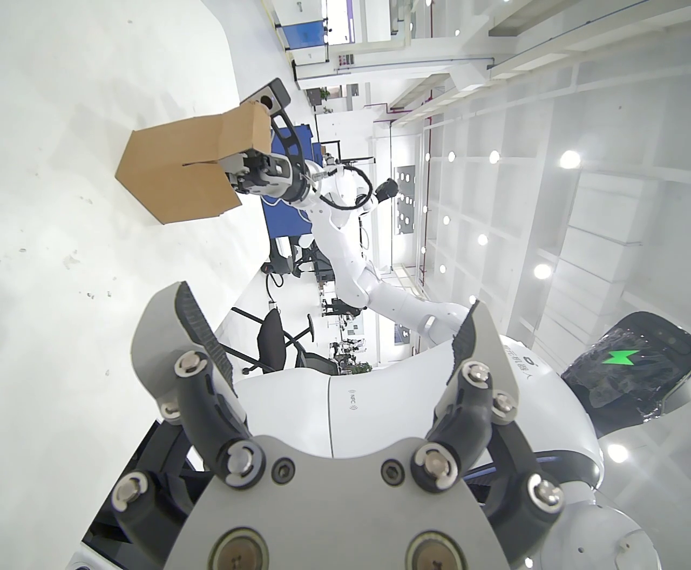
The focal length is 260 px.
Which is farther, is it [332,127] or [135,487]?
[332,127]

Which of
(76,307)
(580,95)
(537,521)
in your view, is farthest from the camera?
(580,95)

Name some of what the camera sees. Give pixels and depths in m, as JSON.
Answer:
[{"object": "carton", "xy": [173, 173], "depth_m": 0.277}]

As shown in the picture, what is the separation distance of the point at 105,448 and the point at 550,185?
5098 mm

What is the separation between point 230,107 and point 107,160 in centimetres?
47.2

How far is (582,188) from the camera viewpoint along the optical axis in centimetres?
332.3

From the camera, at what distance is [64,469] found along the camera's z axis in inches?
7.27

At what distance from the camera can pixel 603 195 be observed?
120.75 inches

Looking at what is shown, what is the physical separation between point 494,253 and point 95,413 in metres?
5.44

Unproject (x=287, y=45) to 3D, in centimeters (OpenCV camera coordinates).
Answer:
(-97.8, -492.4, 488.3)

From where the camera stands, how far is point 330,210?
0.47m

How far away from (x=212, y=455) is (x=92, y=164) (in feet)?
1.05

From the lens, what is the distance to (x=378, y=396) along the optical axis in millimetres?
436

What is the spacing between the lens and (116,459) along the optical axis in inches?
9.32

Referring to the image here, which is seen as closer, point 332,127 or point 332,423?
point 332,423

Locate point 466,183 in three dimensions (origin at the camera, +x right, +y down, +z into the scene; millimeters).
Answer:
(2659, -2199, 5173)

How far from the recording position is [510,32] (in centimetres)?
358.9

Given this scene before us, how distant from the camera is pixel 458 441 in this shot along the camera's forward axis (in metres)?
0.07
